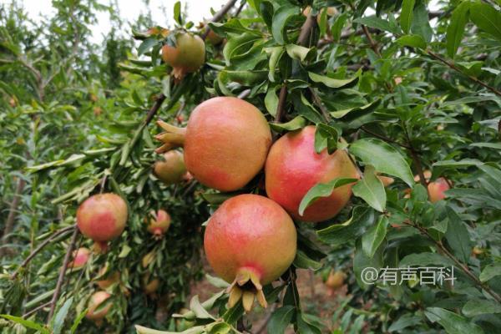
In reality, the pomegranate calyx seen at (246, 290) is 3.1 centimeters wide.
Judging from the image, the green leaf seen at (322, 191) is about 5.3 centimeters long.
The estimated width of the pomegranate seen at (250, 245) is 8.1 centimeters.
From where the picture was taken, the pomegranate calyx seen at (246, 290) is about 45.9 centimeters away.
